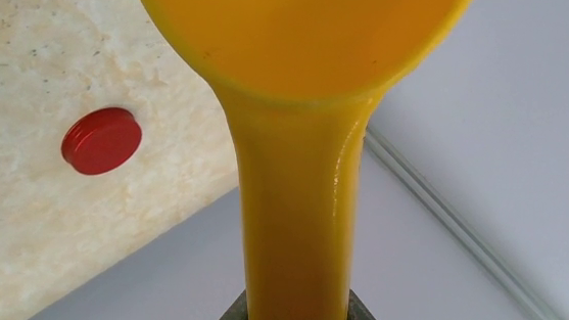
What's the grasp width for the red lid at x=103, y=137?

2.4 in

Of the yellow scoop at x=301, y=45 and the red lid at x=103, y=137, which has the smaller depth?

the yellow scoop

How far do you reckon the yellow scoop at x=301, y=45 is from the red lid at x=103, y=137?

12.9 in

